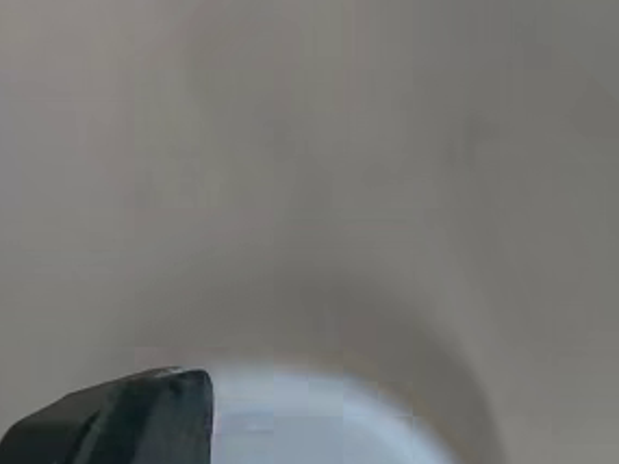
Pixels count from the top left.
Q1. What's the camera depth reading for the spot at pixel x=122, y=196? Roughly is fine.
A1. roughly 0.14 metres

Q2. Please give distance of the spot at pixel x=320, y=298 from the spot at pixel x=339, y=408. Roughly is fine.
A2. roughly 0.02 metres

Q3. What's the camera's distance to the spot at pixel x=333, y=382? Roughly is fine.
A3. roughly 0.13 metres

Q4. The spot at pixel x=107, y=410: more than 0.1 metres from the lens or not? True or false?
A4. false

